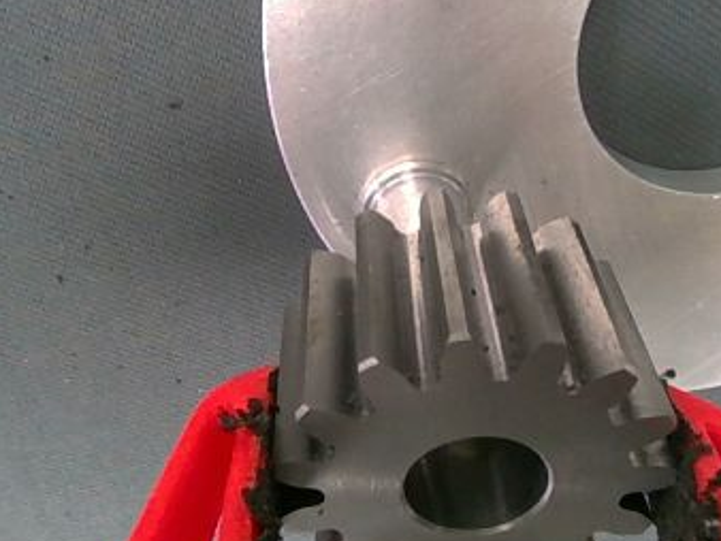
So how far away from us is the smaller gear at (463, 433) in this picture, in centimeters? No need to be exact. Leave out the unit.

8

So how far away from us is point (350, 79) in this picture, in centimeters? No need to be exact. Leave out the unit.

12

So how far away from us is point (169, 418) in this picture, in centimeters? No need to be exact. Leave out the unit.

16

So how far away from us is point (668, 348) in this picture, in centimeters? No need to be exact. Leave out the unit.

15

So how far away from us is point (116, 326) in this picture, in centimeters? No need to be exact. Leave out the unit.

15

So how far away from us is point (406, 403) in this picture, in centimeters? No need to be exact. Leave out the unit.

8

